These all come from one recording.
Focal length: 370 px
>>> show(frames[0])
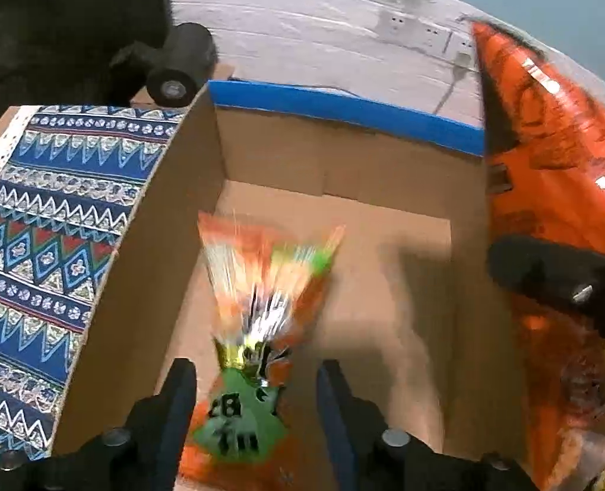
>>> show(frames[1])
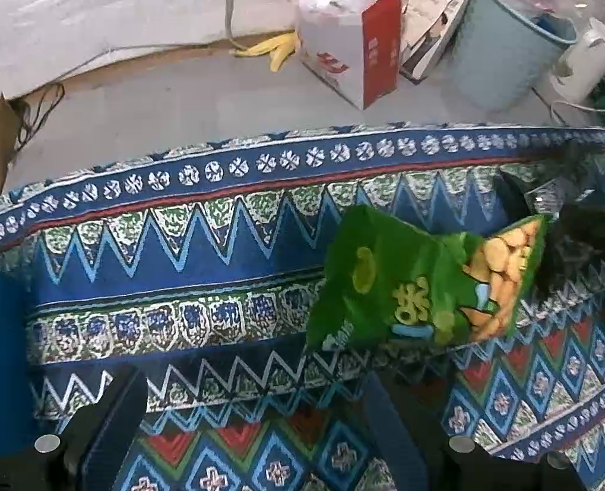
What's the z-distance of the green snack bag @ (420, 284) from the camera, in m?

0.159

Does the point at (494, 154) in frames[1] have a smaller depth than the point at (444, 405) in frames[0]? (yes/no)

yes

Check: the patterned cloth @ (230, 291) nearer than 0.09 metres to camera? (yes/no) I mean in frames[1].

no

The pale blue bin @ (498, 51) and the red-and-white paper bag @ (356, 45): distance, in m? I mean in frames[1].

0.317

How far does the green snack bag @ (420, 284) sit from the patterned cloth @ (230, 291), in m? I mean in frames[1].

0.095

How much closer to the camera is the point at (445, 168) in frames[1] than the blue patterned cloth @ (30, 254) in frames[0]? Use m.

0.063

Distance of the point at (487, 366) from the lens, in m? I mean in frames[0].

0.203

